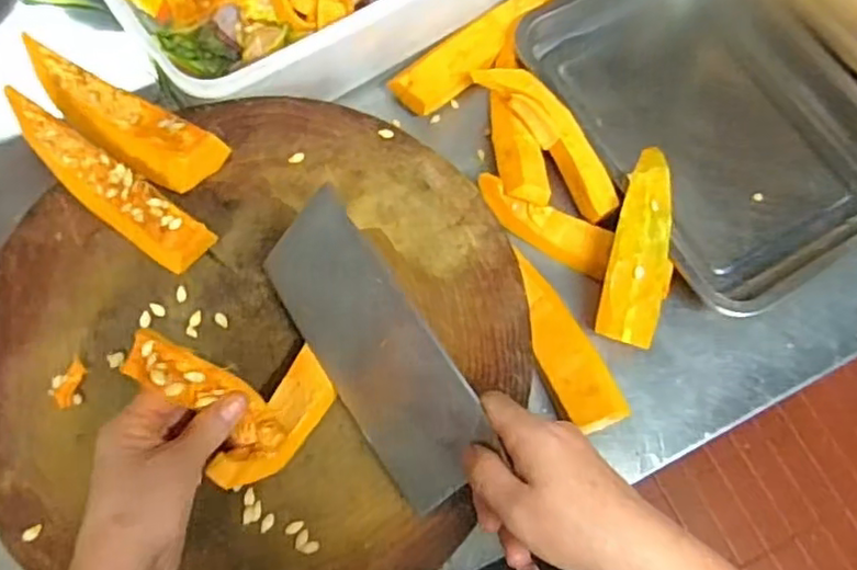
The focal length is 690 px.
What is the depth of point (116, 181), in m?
0.488
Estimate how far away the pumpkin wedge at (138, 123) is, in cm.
53.2
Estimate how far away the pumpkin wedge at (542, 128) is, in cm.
62.1
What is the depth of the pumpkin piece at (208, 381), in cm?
44.1
